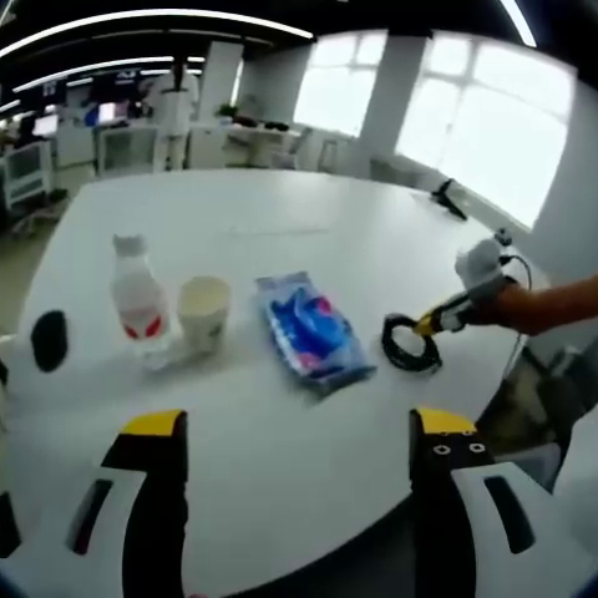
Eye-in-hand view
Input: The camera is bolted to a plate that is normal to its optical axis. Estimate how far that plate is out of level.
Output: Around 51 deg.
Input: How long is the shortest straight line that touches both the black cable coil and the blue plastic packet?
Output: Around 1.9 inches.
